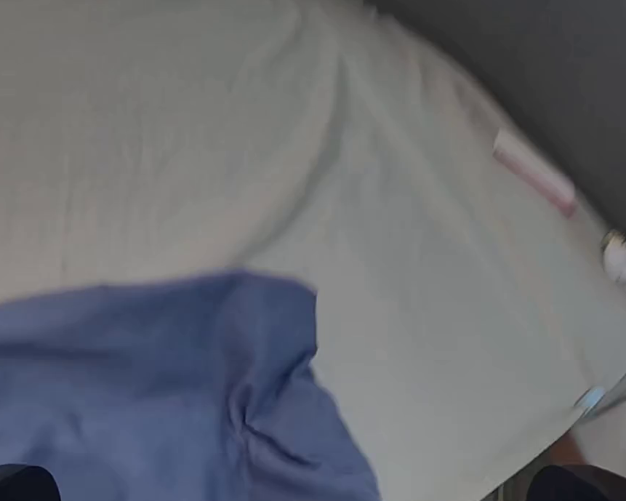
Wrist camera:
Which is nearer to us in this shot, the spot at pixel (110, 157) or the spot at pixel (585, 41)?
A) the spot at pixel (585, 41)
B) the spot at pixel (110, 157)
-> B
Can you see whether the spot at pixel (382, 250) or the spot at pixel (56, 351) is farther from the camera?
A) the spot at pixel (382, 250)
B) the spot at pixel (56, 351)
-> A
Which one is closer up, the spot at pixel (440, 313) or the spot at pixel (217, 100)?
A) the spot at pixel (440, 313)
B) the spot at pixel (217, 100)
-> A
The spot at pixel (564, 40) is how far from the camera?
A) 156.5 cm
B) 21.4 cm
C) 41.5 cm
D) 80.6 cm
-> D
